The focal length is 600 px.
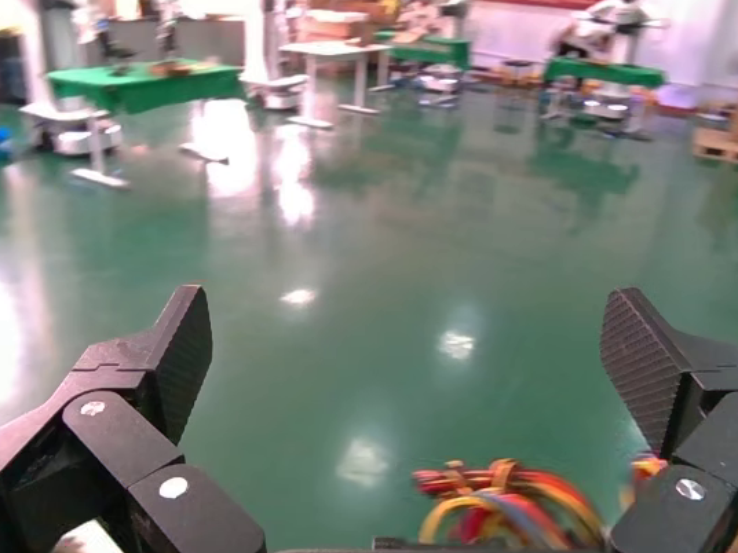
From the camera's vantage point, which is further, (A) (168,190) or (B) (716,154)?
(B) (716,154)

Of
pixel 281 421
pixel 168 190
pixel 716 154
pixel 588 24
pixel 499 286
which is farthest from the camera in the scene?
pixel 588 24

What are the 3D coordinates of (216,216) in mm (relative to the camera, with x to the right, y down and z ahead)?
(-835, -330, 3291)

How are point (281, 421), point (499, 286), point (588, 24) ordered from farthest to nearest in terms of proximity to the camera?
point (588, 24), point (499, 286), point (281, 421)

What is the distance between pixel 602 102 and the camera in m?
6.77

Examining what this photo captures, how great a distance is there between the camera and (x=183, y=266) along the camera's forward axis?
2760mm

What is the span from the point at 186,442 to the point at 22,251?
1.61m

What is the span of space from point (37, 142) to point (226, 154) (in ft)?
4.18

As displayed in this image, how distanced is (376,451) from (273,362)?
551 mm

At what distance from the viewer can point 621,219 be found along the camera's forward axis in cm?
372.8

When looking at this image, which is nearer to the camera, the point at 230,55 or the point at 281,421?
the point at 281,421

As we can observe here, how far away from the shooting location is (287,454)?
1.75 m

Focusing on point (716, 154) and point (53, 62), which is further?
point (716, 154)

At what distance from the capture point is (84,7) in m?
3.86

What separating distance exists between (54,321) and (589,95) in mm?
6351

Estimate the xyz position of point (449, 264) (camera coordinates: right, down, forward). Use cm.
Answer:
(39.7, -5.9, 297.1)

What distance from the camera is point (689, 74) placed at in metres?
6.81

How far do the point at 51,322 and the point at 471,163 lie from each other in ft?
10.31

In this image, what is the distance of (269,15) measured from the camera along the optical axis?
5.48 meters

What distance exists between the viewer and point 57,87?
339.6cm

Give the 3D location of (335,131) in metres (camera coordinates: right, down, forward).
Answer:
(-0.284, -1.224, 5.039)

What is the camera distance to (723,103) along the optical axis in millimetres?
6776

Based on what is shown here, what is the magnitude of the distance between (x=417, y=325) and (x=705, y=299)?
1.52 m
